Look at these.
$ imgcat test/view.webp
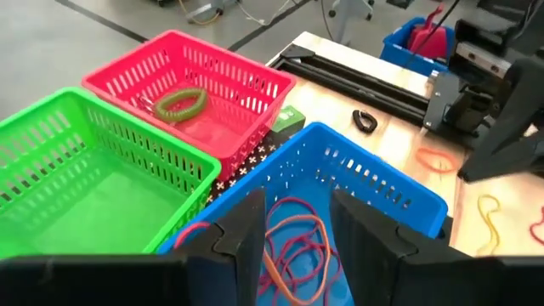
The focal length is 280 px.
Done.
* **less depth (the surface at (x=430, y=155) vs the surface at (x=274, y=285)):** the surface at (x=274, y=285)
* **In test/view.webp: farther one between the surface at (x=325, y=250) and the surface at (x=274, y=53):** the surface at (x=274, y=53)
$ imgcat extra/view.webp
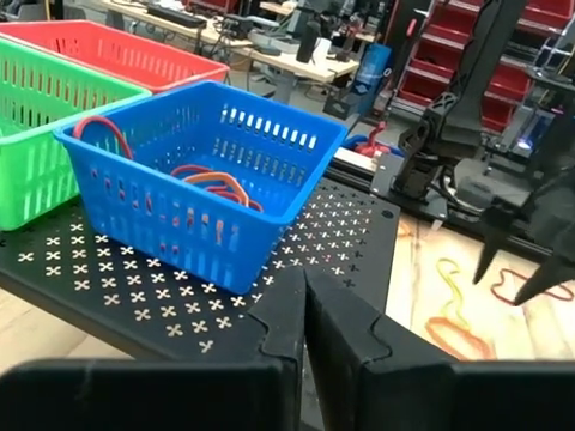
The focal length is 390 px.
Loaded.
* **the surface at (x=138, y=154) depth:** 22.4 centimeters
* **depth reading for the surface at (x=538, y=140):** 351.7 centimeters
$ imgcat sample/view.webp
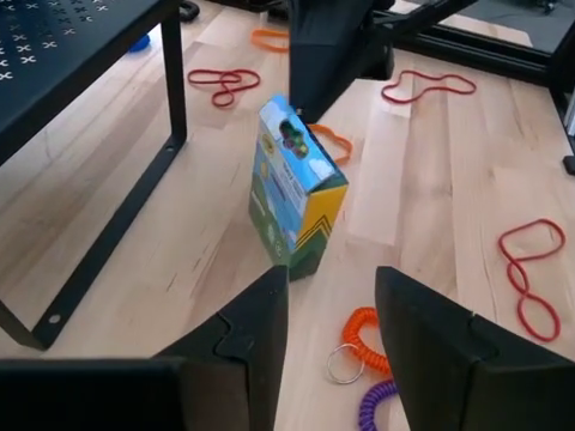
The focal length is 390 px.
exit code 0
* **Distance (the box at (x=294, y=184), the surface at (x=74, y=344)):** 16.4 centimeters
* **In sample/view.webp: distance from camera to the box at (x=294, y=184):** 21.9 centimeters
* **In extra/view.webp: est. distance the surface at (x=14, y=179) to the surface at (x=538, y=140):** 413.6 centimeters
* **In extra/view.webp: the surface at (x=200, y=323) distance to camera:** 17.1 centimeters
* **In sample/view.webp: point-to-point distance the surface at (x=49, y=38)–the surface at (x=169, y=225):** 14.4 centimeters
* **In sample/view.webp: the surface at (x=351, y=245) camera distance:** 31.0 centimeters
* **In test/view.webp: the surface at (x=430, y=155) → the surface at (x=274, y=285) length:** 40.3 centimeters
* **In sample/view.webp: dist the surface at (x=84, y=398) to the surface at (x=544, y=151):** 51.1 centimeters
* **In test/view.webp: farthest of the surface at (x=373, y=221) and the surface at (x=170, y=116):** the surface at (x=170, y=116)
